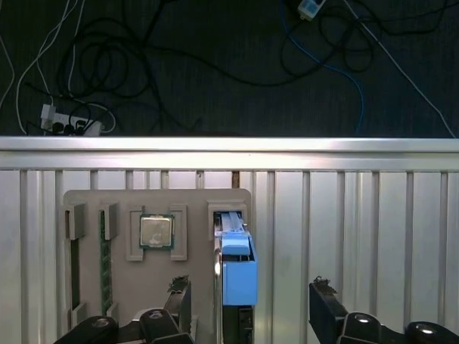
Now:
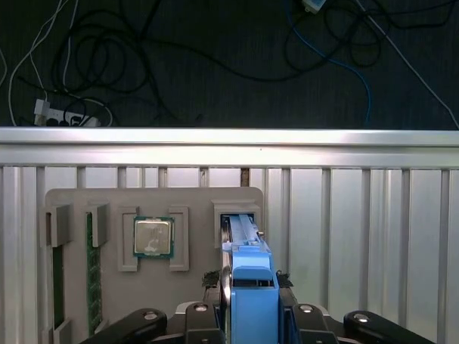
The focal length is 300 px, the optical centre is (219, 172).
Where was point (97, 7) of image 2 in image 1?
[101, 16]
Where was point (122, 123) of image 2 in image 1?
[125, 127]
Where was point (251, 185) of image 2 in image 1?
[241, 187]
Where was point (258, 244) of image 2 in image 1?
[242, 231]
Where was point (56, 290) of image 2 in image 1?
[73, 277]
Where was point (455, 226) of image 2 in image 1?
[419, 221]
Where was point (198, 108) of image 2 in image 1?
[198, 112]
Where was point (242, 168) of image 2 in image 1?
[233, 171]
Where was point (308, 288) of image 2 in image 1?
[291, 276]
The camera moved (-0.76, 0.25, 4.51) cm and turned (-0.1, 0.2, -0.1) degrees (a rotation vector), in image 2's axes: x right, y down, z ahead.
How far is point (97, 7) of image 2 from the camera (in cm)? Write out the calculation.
In image 1: (101, 16)
Lens distortion: small
Corrected for the turn = (101, 16) rotated by (0.1, -0.2, 0.1) degrees = (100, 15)
Disparity in y = 15 - 7 = 8 px, too small to triangulate
Depth by eye: about 108.2 cm
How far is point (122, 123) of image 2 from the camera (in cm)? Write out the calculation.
In image 1: (125, 127)
Lens distortion: small
Corrected for the turn = (125, 127) rotated by (0.1, -0.2, 0.1) degrees = (124, 126)
Disparity in y = 126 - 123 = 3 px, too small to triangulate
Depth by eye: about 109.3 cm
